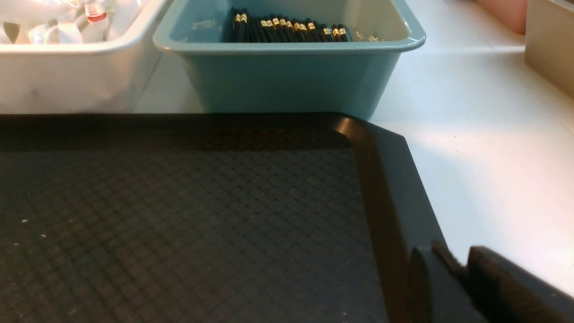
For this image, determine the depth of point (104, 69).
Approximately 38.1 centimeters.
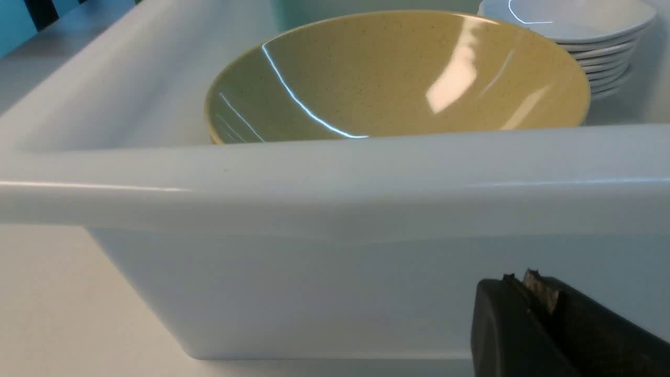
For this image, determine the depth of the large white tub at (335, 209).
Approximately 13.1 centimeters.
